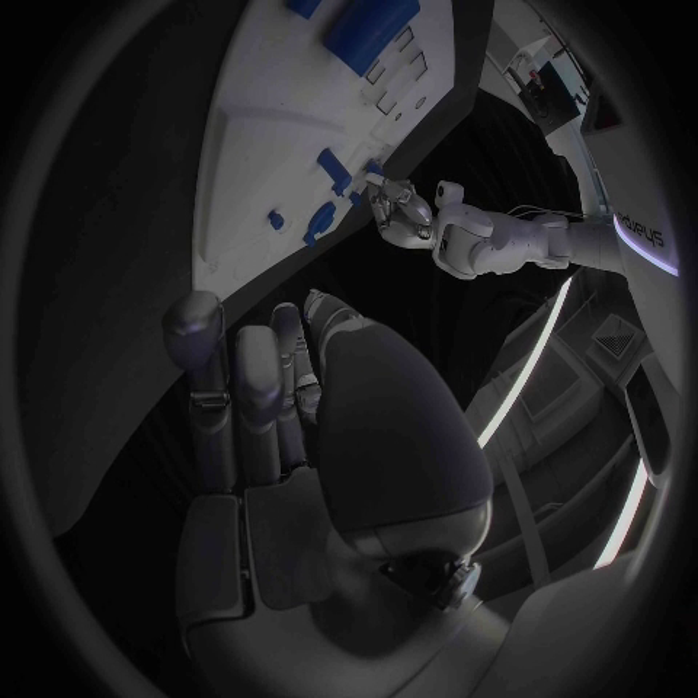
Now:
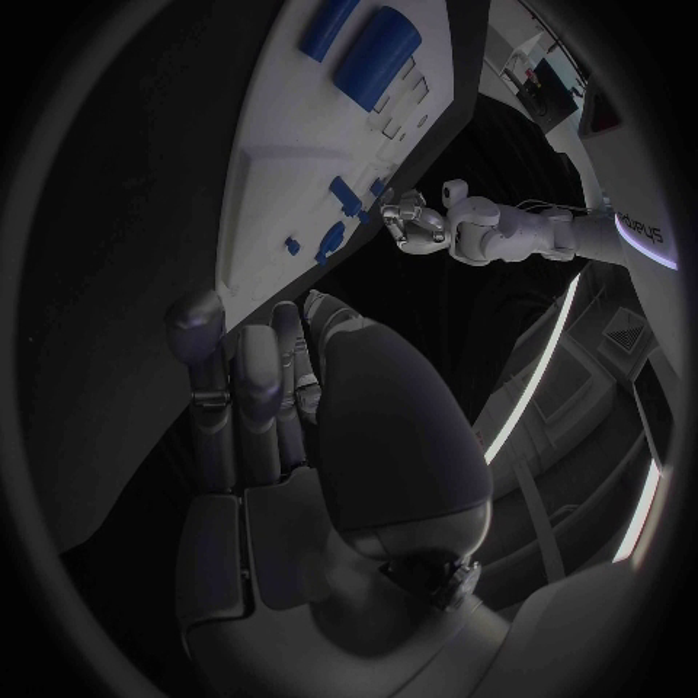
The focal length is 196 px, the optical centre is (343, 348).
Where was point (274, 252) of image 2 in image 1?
[256, 226]
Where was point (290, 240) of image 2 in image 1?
[273, 214]
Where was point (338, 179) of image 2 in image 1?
[327, 152]
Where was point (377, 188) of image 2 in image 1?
[370, 169]
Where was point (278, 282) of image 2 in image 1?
[262, 261]
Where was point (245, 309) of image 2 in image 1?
[226, 287]
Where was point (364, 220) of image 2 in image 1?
[356, 203]
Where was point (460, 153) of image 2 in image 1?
[458, 146]
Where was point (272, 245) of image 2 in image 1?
[254, 217]
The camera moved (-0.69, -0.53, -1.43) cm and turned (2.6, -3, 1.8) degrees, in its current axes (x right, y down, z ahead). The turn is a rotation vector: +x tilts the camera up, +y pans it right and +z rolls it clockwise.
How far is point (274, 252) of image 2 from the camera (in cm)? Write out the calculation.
Match in image 1: (256, 226)
Lens distortion: too large to triangulate
Estimated depth ≈ 19.6 cm
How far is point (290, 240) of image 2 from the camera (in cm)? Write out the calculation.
Match in image 1: (273, 214)
Lens distortion: too large to triangulate
Estimated depth ≈ 20.1 cm
